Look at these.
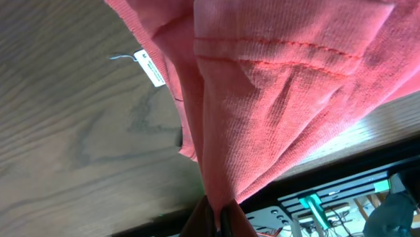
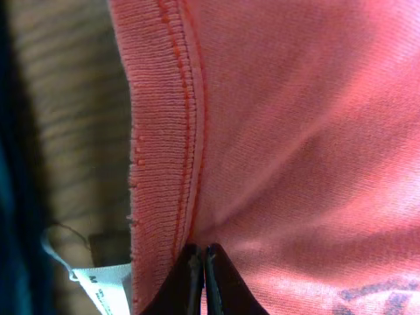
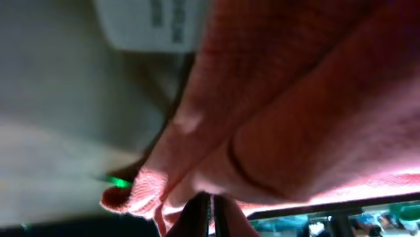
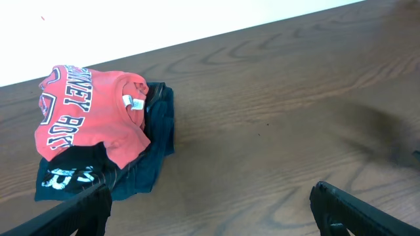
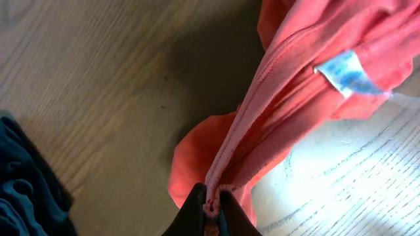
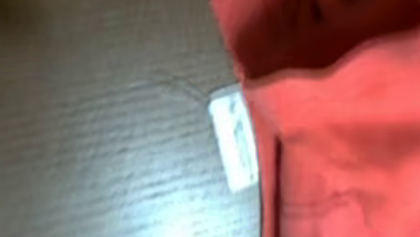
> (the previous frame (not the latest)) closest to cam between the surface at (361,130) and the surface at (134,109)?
surface at (361,130)
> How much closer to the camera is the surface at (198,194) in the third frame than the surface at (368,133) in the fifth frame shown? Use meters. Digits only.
0.156
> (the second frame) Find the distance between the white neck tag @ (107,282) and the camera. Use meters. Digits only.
0.105
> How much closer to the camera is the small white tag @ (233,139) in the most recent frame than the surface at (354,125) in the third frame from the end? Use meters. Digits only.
0.375
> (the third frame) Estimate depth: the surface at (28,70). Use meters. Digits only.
0.029
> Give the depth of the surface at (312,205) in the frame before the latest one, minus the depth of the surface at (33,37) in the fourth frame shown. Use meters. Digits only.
-0.289
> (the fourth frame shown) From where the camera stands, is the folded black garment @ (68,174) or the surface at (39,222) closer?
surface at (39,222)
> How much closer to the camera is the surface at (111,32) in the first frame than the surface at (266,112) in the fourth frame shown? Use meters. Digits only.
0.403
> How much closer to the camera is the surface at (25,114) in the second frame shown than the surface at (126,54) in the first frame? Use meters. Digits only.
0.076
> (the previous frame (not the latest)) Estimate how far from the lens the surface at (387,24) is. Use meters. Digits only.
0.190
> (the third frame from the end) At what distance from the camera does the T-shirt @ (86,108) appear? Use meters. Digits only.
0.406
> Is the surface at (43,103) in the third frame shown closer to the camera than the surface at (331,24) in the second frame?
Yes
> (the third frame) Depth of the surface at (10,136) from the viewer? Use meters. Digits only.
0.043
